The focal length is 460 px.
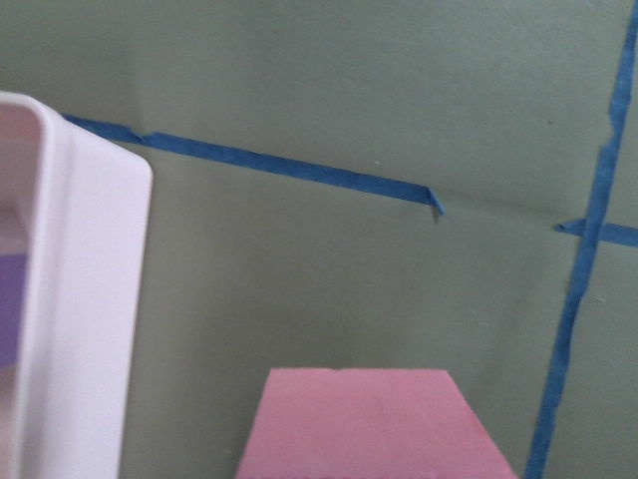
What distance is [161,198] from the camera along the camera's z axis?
0.274 meters

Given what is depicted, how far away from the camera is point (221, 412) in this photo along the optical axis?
0.275 metres

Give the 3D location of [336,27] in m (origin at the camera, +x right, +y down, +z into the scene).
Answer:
(0.009, -0.119, 0.260)

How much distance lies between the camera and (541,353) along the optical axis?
0.831ft

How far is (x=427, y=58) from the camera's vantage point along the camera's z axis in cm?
25.5

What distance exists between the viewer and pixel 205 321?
0.898 feet

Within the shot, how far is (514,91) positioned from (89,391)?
0.276 metres

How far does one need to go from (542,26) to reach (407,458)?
9.08 inches

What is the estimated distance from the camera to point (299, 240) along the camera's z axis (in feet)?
0.873

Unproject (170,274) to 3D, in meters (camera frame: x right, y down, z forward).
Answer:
(-0.089, 0.022, 0.275)

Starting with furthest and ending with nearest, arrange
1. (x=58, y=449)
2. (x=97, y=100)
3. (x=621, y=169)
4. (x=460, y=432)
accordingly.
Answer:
(x=97, y=100) > (x=621, y=169) > (x=58, y=449) > (x=460, y=432)

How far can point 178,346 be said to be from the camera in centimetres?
27.6

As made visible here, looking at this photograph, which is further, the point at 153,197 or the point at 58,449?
the point at 153,197

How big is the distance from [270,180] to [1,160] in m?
0.170

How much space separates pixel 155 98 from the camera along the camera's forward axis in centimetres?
27.3

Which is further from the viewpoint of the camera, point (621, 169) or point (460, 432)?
point (621, 169)

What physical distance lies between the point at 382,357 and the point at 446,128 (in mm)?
134

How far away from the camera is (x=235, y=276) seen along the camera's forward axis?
0.889ft

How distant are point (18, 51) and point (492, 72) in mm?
282

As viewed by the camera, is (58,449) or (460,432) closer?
(460,432)

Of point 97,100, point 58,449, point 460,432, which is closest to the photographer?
point 460,432

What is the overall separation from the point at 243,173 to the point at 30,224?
0.138 metres

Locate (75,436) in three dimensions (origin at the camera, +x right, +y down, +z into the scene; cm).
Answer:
(-12.2, 9.9, 23.0)
